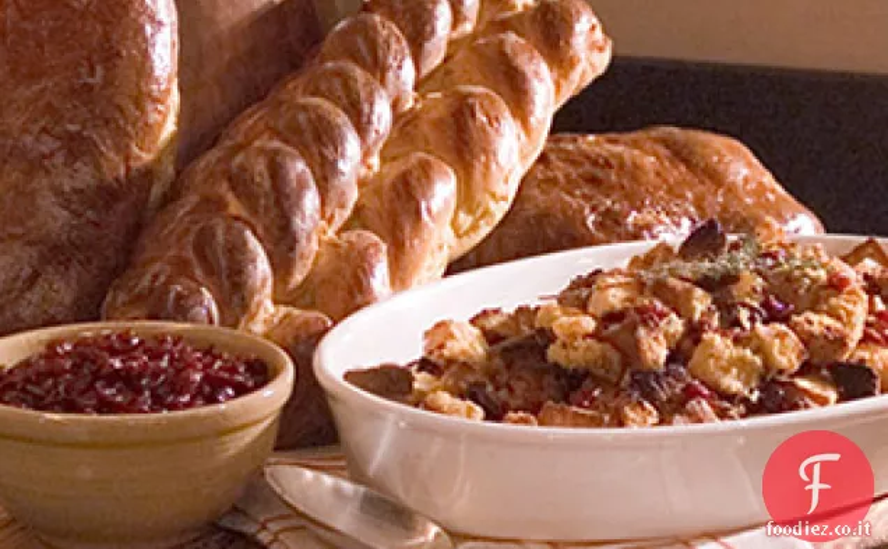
Looking through the camera, the bread cube in stuffing at [726, 365] is about ninety-five centimetres away.
Measured point to point, the bread cube in stuffing at [726, 365] and the golden brown bread at [638, 194] are thirty-one centimetres apart.
In the real scene, point [555, 267] and point [511, 295] are separated by four centimetres, point to point.
The camera depth at the golden brown bread at [638, 194] is one hundred twenty-five centimetres.
In camera coordinates, point [511, 295] has a depth of one hundred twelve centimetres.
Relative to the camera, point [555, 267] sits at a depth of one hundred fourteen centimetres.
